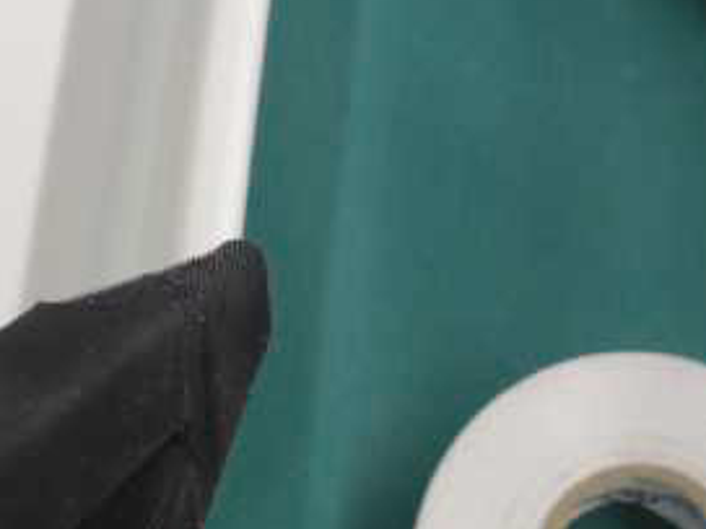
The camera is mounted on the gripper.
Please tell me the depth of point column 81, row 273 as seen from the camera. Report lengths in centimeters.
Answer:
Roughly 29.8 cm
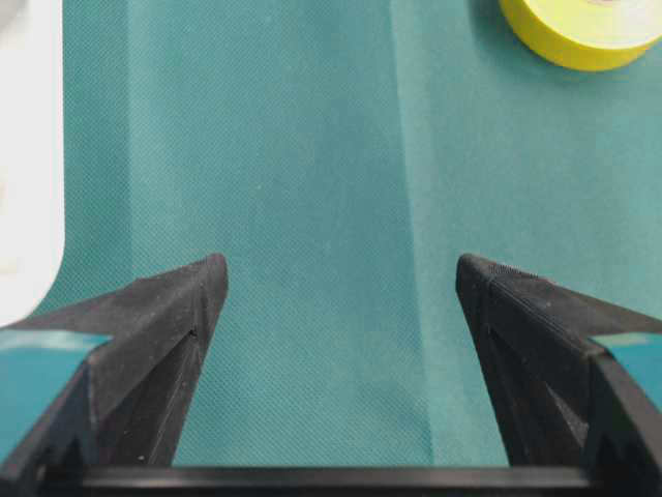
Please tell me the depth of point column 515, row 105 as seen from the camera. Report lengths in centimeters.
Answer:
Roughly 26.8 cm
